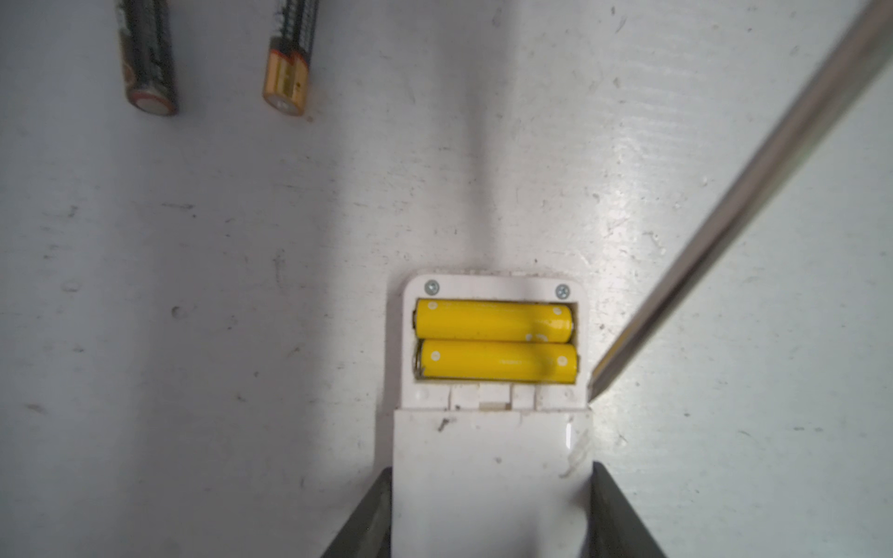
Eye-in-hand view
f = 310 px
Q1. longest dimension the yellow battery at (x=544, y=363)
(A) 5.8 cm (B) 4.1 cm
A1. (B)

Q2. How far away from the viewer does the yellow battery at (x=544, y=363) sit?
(A) 19.5 cm (B) 12.5 cm (C) 8.0 cm (D) 5.1 cm
A2. (C)

